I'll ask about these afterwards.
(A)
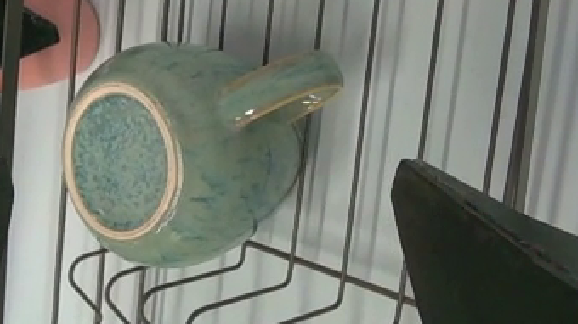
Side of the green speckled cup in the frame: left.
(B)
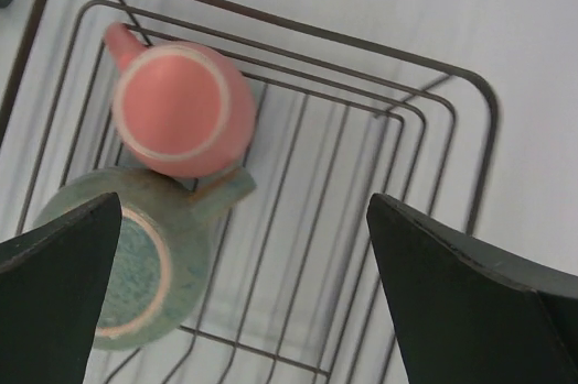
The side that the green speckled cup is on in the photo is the left.
